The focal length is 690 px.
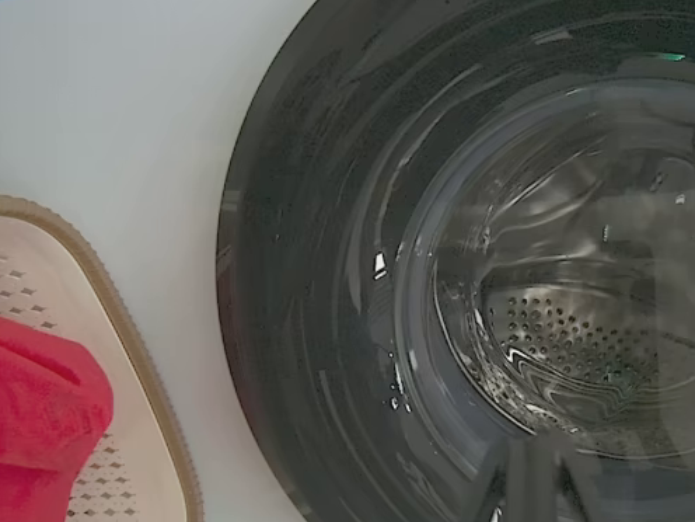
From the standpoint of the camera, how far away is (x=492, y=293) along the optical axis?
0.423 metres

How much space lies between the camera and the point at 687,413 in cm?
39.0

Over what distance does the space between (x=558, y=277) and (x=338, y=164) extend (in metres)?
0.142

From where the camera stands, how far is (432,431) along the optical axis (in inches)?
17.31

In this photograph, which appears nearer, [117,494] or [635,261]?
[635,261]

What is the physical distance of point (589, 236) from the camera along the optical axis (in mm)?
391

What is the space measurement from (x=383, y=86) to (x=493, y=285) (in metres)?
0.137

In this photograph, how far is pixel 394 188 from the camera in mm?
391

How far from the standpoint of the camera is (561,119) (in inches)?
14.38

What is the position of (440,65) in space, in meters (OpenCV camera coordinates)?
(0.045, -0.095, 0.348)

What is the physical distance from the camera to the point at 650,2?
30.7cm

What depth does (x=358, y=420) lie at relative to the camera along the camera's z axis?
0.424m

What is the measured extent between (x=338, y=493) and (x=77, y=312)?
188 millimetres

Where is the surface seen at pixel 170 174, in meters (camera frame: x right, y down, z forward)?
(-0.097, -0.047, 0.444)

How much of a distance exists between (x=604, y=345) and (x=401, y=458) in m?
0.145

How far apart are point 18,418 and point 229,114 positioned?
0.183m

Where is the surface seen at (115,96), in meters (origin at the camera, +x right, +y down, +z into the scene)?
(-0.123, -0.089, 0.438)

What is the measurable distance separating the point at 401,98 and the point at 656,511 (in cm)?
29.6

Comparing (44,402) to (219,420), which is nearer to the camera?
(44,402)

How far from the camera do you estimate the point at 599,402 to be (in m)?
0.415
